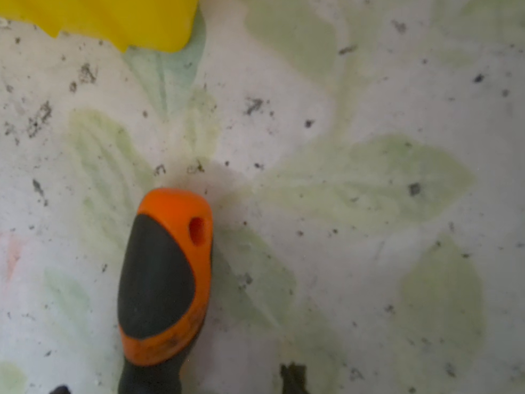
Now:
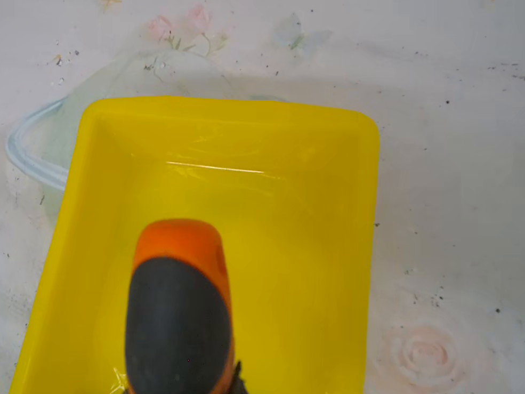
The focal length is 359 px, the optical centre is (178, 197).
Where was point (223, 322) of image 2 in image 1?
on the gripper
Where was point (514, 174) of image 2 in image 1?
out of view
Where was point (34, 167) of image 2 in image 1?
out of view
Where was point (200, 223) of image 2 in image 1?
moved
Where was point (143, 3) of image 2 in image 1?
out of view
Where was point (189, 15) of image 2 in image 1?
out of view
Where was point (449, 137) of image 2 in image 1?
out of view
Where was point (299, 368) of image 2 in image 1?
out of view
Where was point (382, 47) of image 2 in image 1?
out of view
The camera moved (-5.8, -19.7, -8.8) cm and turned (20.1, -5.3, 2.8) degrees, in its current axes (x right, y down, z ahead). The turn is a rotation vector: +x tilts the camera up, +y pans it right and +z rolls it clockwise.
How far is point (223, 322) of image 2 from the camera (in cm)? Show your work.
In image 1: it moves with the camera, so can't triangulate
Depth by eye ≈ 8.0 cm
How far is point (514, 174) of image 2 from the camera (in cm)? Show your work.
In image 1: out of view, so can't triangulate
Depth by eye ≈ 23.5 cm
